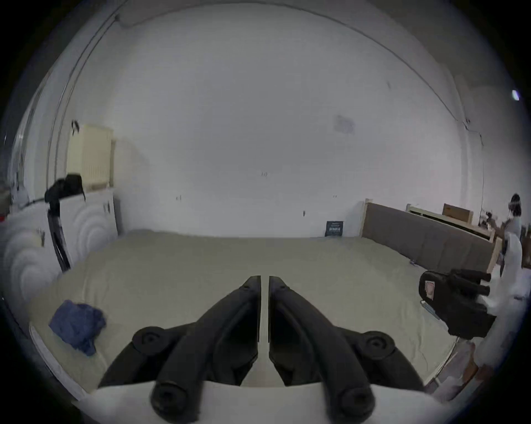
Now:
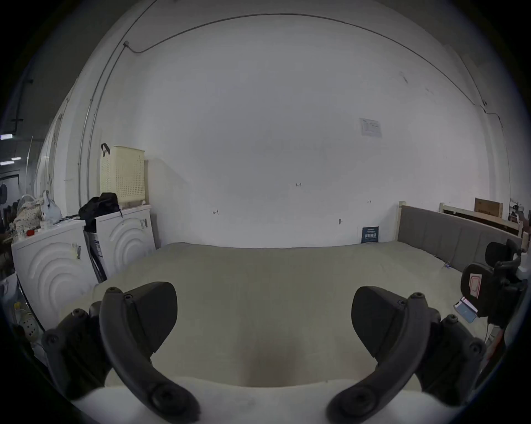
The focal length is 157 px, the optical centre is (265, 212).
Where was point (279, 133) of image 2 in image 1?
[250, 120]
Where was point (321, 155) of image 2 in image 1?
[291, 146]
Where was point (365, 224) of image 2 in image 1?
[330, 218]
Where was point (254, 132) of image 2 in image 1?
[224, 117]
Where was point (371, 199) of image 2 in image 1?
[337, 194]
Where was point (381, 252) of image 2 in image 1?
[346, 247]
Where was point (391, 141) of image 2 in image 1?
[363, 140]
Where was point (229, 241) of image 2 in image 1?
[191, 228]
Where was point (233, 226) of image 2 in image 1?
[195, 212]
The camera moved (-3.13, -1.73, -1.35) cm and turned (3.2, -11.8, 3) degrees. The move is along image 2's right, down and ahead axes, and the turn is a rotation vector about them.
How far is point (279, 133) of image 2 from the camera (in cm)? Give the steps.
Same point in image 1: (250, 120)
Lens distortion: too large to triangulate
Depth by eye ≈ 106.2 cm
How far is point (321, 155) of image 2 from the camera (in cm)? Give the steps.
Same point in image 1: (291, 146)
Lens distortion: too large to triangulate
Depth by eye ≈ 107.1 cm
